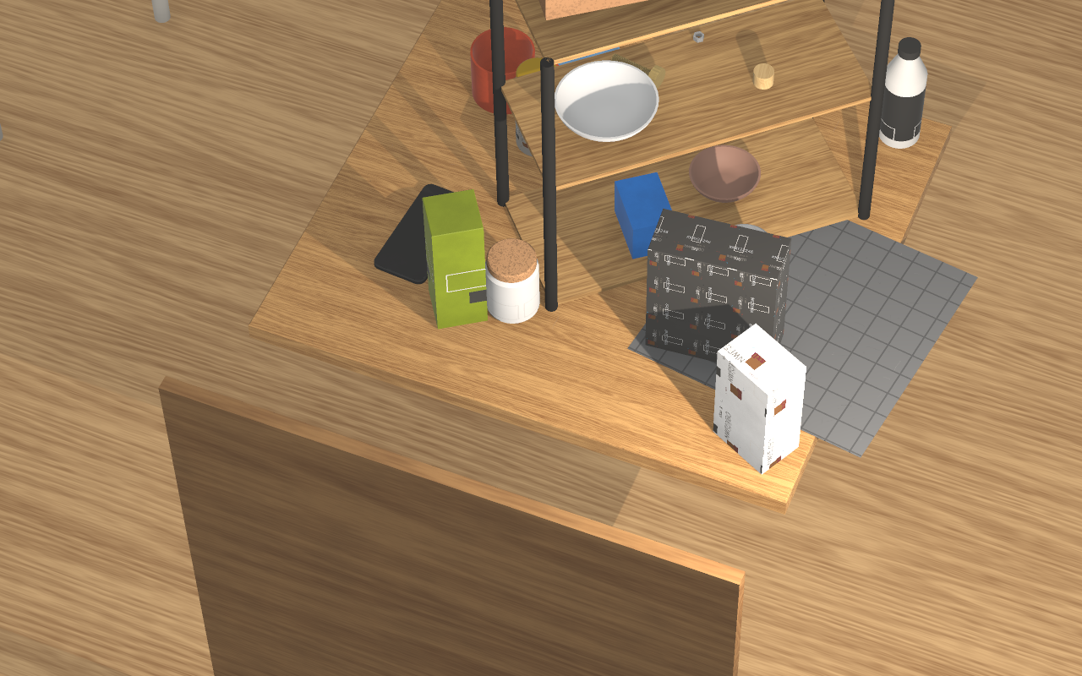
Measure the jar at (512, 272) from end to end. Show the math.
Real size ≈ 11.3 cm
Edge pixels: (512, 238), (512, 323)
Size in the image = 323 − 238 = 85 px
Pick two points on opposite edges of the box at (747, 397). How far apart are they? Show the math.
Real size ≈ 11.1 cm
Edge pixels: (715, 395), (802, 403)
Size in the image = √((802 − 715)² + (403 − 395)²) = 87 px
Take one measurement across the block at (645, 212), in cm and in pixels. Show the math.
Real size ≈ 7.1 cm
Edge pixels: (619, 222), (668, 204)
Size in the image = √((668 − 619)² + (222 − 204)²) = 52 px
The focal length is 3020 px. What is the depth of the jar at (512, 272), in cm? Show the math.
Depth = focal length × real size / size in the image = 3020 × 11.3 / 85 = 401.5 cm
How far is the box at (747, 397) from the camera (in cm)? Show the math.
Depth = focal length × real size / size in the image = 3020 × 11.1 / 87 = 385.3 cm
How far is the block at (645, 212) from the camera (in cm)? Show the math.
Depth = focal length × real size / size in the image = 3020 × 7.1 / 52 = 412.3 cm
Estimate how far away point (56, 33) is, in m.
5.259
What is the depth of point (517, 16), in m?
4.265
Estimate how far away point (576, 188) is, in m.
4.063
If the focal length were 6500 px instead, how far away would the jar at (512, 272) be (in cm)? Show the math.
Depth = focal length × real size / size in the image = 6500 × 11.3 / 85 = 864.1 cm
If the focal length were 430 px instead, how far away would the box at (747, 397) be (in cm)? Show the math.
Depth = focal length × real size / size in the image = 430 × 11.1 / 87 = 54.9 cm
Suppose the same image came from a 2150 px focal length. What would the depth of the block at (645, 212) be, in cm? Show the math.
Depth = focal length × real size / size in the image = 2150 × 7.1 / 52 = 293.6 cm
